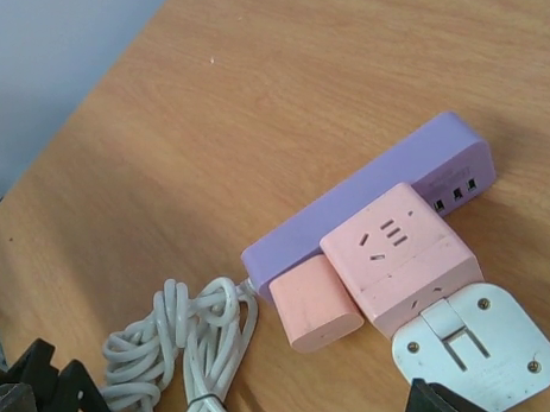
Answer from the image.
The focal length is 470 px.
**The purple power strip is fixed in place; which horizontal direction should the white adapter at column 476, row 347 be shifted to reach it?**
left

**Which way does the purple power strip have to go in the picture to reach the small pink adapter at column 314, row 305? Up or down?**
down

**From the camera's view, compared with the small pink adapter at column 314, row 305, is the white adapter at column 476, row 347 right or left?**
right

